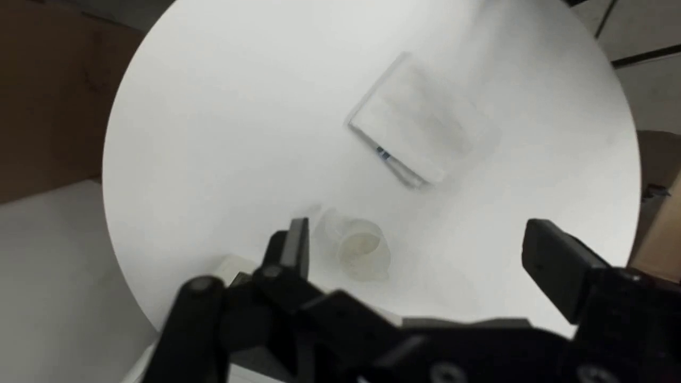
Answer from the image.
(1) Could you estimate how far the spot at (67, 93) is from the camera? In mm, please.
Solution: The spot at (67, 93) sits about 1078 mm away.
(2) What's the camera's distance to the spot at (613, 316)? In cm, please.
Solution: About 9.1 cm from the camera.
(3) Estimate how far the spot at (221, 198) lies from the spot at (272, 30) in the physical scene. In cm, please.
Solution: Somewhere around 29.5 cm.
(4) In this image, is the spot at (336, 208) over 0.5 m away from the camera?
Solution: Yes
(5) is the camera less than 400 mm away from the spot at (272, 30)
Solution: No
